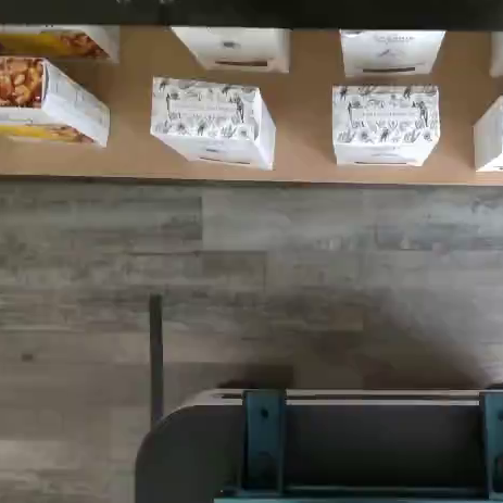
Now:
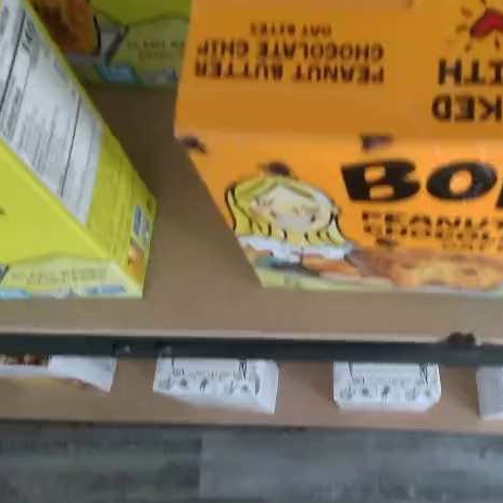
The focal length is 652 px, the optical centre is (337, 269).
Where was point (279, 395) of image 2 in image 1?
[276, 151]
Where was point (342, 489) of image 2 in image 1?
[339, 242]
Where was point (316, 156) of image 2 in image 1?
out of view
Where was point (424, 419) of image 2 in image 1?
[419, 173]
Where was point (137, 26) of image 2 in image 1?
out of view
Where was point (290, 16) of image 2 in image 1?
out of view
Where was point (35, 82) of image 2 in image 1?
out of view
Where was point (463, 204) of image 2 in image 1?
out of view
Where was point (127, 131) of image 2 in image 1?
out of view
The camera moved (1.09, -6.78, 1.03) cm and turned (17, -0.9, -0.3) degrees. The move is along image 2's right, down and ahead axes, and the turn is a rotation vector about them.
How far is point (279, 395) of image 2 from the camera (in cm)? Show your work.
In image 1: (276, 151)
Lens distortion: small
Without the rotation = (276, 151) rotated by (-17, 0.9, 0.3) degrees = (287, 346)
Shift in y = 346 - 395 = -49 px
Pixels from centre = 346 - 269 = 77 px
Depth = (focal length * move down - pixels from centre * move ahead) / shift = (652 * (-6.78) - 77 * 1.03) / (-49) = (-4420.56 - 79.31) / (-49) = -4499.87 / (-49) = 91.8 cm
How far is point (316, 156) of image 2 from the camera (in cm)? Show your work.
In image 1: out of view, so can't triangulate
Estimated depth ≈ 17.1 cm
